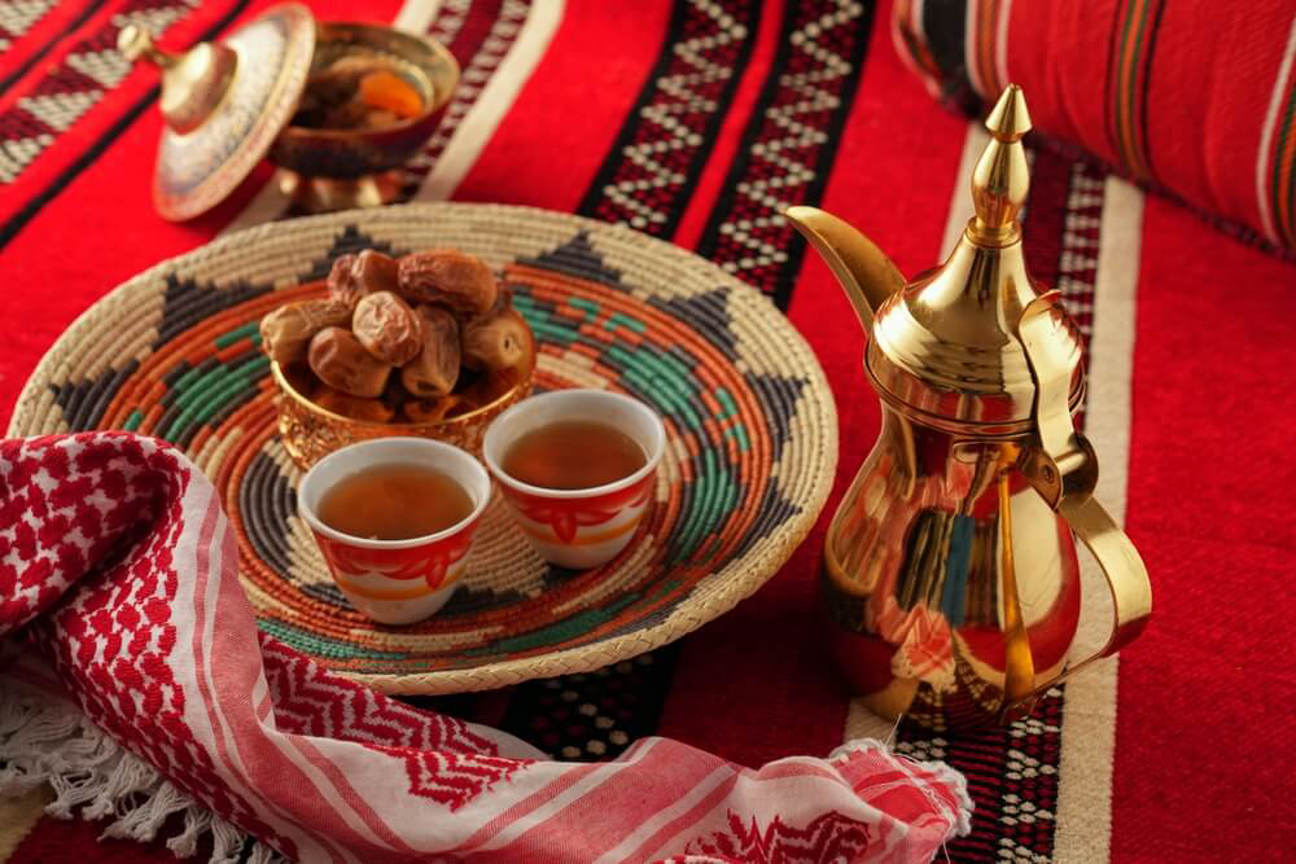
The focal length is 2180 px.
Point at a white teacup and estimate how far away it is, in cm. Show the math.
Pixel: (395, 561)
Endpoints: (390, 438), (401, 623)
Apparent span = sqrt((401 - 390)^2 + (623 - 438)^2) = 185 px
Actual span ≈ 6.5 cm
Depth = focal length * actual span / apparent span = 2180 * 6.5 / 185 = 76.6 cm
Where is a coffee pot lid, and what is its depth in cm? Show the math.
Pixel: (976, 310)
Endpoints: (950, 426), (1020, 90)
Apparent span = sqrt((1020 - 950)^2 + (426 - 90)^2) = 343 px
Actual span ≈ 10.6 cm
Depth = focal length * actual span / apparent span = 2180 * 10.6 / 343 = 67.4 cm
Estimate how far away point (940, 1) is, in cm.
109.1
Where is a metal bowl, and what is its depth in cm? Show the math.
Pixel: (342, 432)
Endpoints: (280, 426), (529, 393)
Apparent span = sqrt((529 - 280)^2 + (426 - 393)^2) = 251 px
Actual span ≈ 9.4 cm
Depth = focal length * actual span / apparent span = 2180 * 9.4 / 251 = 81.6 cm
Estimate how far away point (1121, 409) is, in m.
0.91
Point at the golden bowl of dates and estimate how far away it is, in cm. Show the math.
Pixel: (398, 352)
Endpoints: (274, 378), (528, 327)
Apparent span = sqrt((528 - 274)^2 + (378 - 327)^2) = 259 px
Actual span ≈ 9.8 cm
Depth = focal length * actual span / apparent span = 2180 * 9.8 / 259 = 82.5 cm
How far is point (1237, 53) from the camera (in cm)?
94.7
